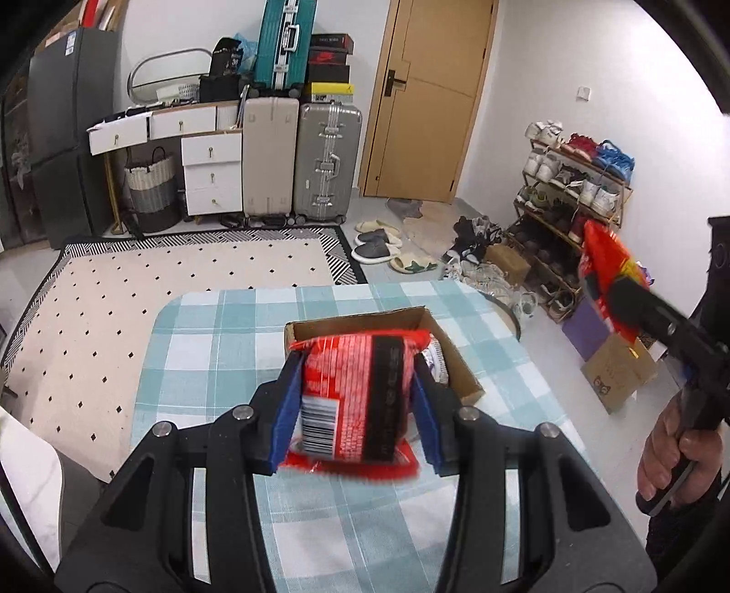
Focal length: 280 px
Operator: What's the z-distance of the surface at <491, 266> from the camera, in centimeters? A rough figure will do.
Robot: About 171 cm from the camera.
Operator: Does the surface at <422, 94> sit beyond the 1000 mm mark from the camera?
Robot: yes
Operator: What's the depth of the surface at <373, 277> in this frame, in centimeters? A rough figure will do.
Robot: 171 cm or so.
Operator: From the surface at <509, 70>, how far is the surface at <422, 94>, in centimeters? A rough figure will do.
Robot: Best guess: 96 cm.
